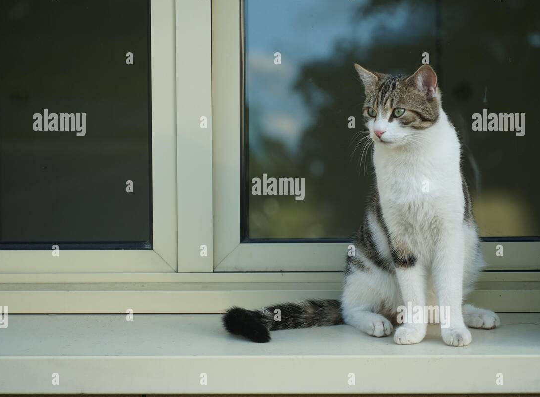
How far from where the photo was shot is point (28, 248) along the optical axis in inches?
93.1

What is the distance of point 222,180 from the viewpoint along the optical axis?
91.8 inches

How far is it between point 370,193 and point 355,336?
590 millimetres

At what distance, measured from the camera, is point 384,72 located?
2679 millimetres

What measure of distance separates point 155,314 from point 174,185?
514 mm

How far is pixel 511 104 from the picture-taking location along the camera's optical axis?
8.44ft

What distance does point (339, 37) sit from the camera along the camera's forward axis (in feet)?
8.59

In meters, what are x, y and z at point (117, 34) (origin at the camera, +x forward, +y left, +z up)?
(3.45, 0.92, 0.99)

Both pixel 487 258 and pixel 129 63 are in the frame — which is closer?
pixel 487 258

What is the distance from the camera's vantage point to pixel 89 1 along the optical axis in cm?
333

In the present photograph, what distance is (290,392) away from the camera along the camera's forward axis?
5.21 ft

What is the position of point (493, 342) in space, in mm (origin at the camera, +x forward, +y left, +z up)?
(1697, -676, -434)

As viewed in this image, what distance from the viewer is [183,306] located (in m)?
2.21

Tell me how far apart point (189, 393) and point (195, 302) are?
62 centimetres

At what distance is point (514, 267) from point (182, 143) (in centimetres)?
143

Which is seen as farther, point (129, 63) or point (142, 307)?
point (129, 63)

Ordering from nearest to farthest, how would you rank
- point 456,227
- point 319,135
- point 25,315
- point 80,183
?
point 456,227, point 25,315, point 319,135, point 80,183

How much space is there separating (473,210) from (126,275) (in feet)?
4.65

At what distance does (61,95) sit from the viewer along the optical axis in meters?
3.39

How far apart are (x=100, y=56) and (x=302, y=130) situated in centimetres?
152

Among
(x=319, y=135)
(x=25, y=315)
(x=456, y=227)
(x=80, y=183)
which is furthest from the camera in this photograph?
(x=80, y=183)

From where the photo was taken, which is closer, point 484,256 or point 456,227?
point 456,227

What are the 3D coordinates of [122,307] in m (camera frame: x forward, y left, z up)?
(2.21, 0.58, -0.43)
